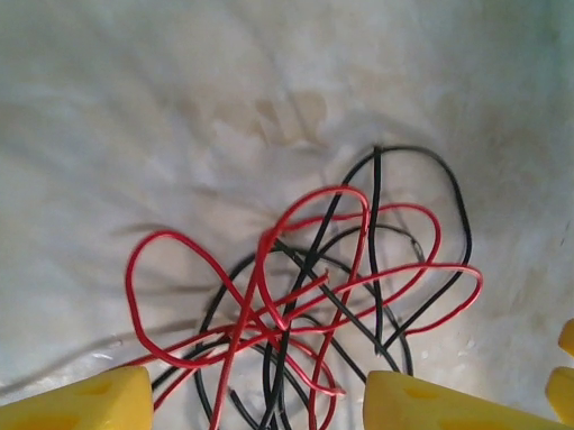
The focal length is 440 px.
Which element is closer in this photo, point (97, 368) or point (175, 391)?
point (97, 368)

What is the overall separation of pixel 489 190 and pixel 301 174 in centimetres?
15.1

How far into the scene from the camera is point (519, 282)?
1.103 ft

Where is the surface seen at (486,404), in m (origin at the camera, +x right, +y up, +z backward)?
(0.034, -0.032, -0.076)

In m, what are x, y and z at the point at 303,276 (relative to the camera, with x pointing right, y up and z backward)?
(0.008, -0.029, -0.209)

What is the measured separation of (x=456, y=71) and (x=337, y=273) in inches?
5.47

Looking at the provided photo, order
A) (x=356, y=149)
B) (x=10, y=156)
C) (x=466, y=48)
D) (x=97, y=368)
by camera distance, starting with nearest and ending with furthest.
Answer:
(x=10, y=156) < (x=97, y=368) < (x=356, y=149) < (x=466, y=48)

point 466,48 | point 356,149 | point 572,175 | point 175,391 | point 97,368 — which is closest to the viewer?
point 97,368

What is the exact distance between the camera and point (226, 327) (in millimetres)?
200

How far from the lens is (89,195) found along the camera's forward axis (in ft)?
0.54

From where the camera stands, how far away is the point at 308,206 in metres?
0.22

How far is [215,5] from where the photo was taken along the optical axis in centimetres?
18.2

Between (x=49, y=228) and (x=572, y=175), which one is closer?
(x=49, y=228)

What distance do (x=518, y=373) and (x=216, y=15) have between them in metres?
0.34

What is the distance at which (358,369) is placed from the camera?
0.24 meters

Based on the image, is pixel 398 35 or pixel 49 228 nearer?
pixel 49 228

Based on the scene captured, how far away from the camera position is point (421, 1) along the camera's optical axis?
0.24 m

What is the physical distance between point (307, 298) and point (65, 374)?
117 mm

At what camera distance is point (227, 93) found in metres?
0.19

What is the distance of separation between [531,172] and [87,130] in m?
0.30

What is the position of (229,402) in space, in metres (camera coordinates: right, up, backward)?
(-0.028, -0.092, -0.211)

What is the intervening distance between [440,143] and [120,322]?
0.665ft

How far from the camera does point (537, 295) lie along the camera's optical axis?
1.157ft
